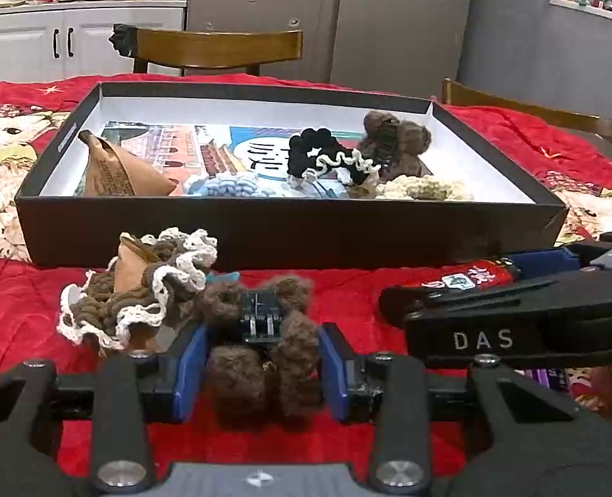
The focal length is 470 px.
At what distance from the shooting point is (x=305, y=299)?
16.4 centimetres

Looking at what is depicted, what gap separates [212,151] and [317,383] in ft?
0.817

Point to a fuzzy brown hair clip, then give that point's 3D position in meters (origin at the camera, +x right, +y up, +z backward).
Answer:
(260, 355), at (-0.014, -0.035, -0.150)

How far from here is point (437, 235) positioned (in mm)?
252

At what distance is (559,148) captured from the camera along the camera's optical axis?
0.514m

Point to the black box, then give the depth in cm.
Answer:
(288, 231), 23.2 cm

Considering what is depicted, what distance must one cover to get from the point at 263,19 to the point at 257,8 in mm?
41

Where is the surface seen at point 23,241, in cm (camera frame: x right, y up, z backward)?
(-16.2, 0.2, -23.5)

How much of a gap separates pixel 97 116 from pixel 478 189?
326mm

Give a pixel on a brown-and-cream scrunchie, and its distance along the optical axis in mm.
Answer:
(137, 294), 161 mm

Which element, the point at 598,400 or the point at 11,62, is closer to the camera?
the point at 598,400

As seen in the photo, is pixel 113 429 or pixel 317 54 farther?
pixel 317 54

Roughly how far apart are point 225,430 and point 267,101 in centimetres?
31.9

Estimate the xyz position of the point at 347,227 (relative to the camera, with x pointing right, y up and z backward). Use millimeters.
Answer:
(21, 11, -237)

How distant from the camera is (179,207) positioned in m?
0.214

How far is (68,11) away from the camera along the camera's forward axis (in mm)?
1488

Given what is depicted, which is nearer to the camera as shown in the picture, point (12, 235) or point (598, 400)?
point (598, 400)

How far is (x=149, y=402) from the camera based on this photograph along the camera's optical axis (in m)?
0.094

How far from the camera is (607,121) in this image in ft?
2.692

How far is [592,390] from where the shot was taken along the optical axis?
0.182 meters
